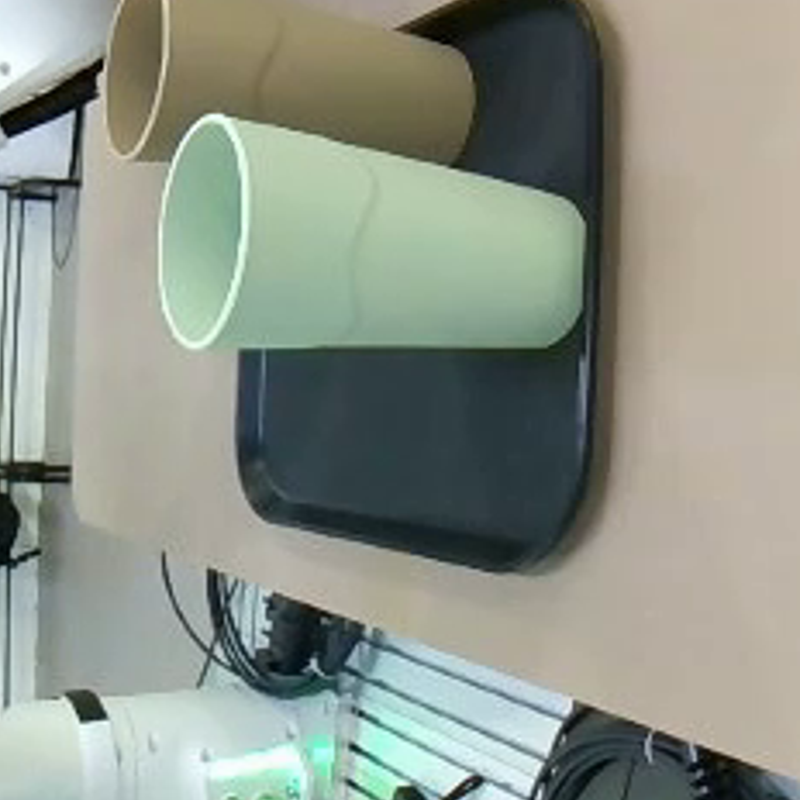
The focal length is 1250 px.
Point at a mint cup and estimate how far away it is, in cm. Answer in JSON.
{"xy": [301, 243], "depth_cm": 41.9}
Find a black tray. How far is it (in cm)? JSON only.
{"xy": [446, 453], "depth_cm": 58.9}
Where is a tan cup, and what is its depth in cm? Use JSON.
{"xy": [194, 46], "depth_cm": 48.1}
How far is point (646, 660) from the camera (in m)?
0.466
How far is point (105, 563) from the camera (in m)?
3.792
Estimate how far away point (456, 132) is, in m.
0.553
